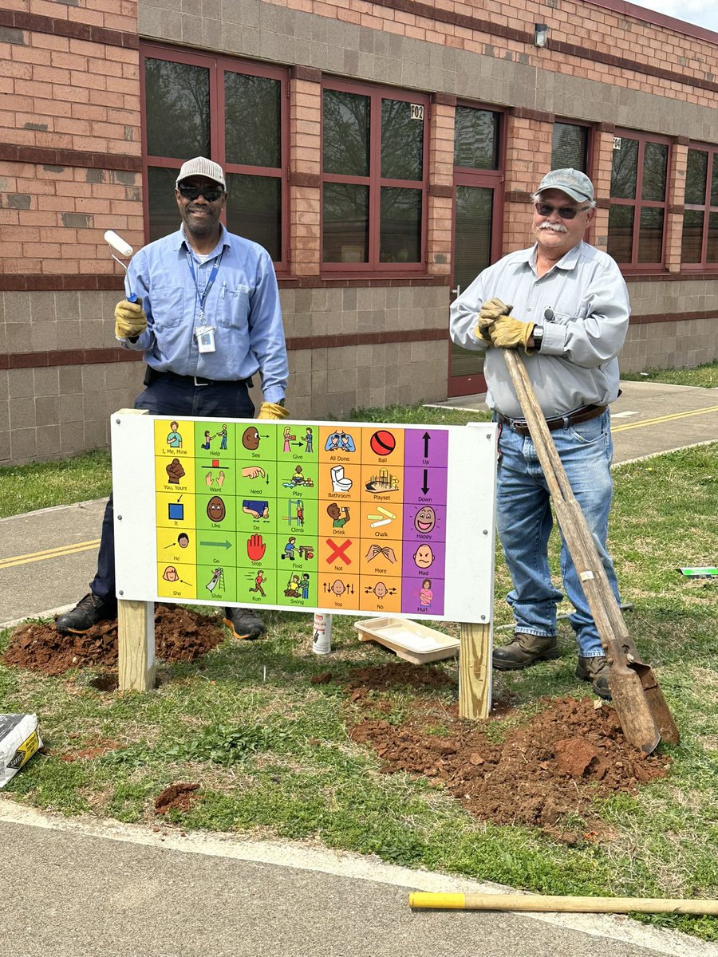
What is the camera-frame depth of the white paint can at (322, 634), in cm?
531.6
